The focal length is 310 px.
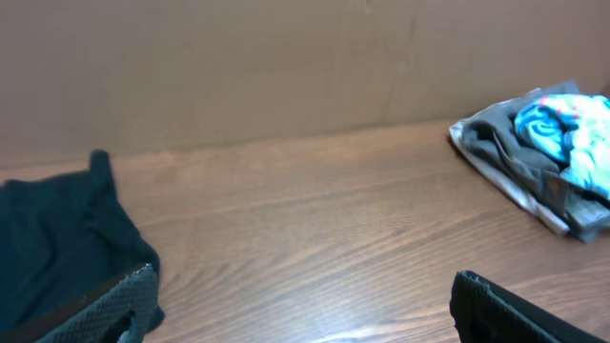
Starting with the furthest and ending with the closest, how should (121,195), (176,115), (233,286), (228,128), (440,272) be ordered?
(228,128), (176,115), (121,195), (440,272), (233,286)

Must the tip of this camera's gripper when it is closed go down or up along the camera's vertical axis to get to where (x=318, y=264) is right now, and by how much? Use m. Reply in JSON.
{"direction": "down", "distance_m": 0.092}

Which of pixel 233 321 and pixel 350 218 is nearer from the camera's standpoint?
pixel 233 321

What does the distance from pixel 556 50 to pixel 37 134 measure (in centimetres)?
100.2

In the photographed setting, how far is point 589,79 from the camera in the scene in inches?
30.46

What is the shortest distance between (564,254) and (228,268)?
1.638 ft

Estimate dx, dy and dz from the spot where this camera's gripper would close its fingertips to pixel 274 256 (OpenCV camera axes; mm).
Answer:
(-43, 83, 332)

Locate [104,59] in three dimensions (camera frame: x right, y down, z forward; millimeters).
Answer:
(-279, -156, 423)

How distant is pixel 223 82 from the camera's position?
49.8 centimetres

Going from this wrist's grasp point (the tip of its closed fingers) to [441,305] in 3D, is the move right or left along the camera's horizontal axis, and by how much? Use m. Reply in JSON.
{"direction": "right", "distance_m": 0.176}

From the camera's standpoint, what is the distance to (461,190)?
0.548 metres

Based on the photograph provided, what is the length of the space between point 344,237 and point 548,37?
61.0 cm

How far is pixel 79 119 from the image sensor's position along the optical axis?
475 mm

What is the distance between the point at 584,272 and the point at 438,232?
0.684ft

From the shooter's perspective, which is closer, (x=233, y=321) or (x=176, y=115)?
(x=233, y=321)

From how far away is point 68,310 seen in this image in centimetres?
6.4

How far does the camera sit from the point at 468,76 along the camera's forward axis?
64.6 cm

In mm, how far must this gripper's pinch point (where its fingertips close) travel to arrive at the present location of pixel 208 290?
336

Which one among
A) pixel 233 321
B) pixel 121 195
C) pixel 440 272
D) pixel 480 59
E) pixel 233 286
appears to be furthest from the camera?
pixel 480 59

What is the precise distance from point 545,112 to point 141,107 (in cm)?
64.8

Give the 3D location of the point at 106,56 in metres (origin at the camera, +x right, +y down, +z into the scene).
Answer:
(-0.275, -0.160, 0.422)

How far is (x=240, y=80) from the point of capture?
19.82 inches

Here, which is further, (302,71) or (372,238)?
(302,71)

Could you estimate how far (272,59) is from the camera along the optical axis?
493mm

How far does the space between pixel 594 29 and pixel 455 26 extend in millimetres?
370

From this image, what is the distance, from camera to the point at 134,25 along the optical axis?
0.404 m

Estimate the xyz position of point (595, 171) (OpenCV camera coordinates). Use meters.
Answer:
(0.404, -0.002, 0.428)
